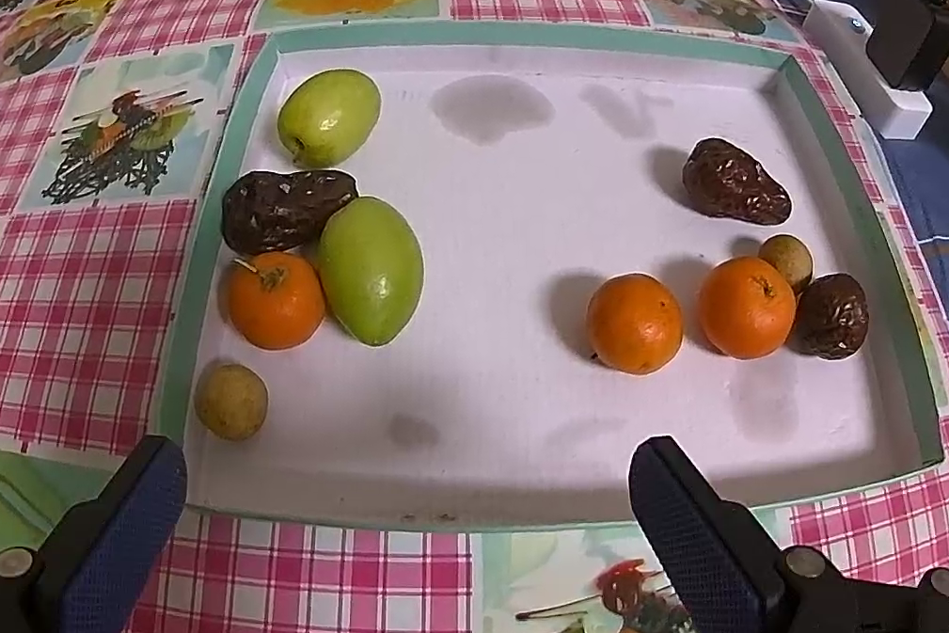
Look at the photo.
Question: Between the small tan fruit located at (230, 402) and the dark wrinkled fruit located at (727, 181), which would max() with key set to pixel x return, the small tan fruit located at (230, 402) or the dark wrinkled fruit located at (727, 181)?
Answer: the dark wrinkled fruit

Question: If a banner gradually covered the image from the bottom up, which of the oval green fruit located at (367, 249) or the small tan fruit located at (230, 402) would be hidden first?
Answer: the small tan fruit

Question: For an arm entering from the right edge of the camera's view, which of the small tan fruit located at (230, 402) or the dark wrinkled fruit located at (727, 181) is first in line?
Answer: the dark wrinkled fruit

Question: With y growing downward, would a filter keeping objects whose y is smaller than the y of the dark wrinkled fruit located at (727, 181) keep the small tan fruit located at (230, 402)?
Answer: no

